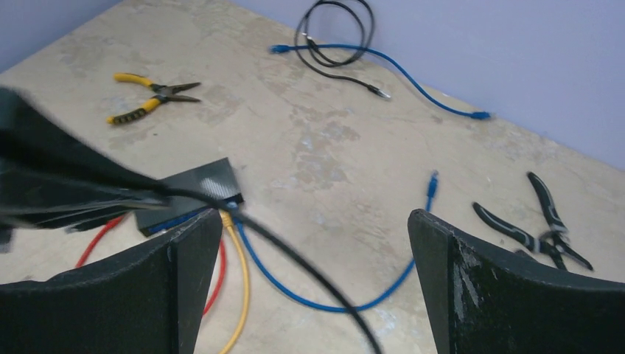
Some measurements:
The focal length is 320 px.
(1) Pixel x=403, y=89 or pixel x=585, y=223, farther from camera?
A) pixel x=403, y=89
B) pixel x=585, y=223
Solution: A
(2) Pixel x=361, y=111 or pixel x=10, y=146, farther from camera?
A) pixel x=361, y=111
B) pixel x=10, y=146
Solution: A
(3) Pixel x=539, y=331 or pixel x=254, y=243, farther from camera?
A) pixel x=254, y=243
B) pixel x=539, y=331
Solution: A
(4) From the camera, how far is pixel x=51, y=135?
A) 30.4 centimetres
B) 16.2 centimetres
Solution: B
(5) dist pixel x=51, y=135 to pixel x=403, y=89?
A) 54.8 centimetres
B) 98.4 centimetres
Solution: A
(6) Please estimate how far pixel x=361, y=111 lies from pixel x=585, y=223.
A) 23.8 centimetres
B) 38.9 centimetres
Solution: B
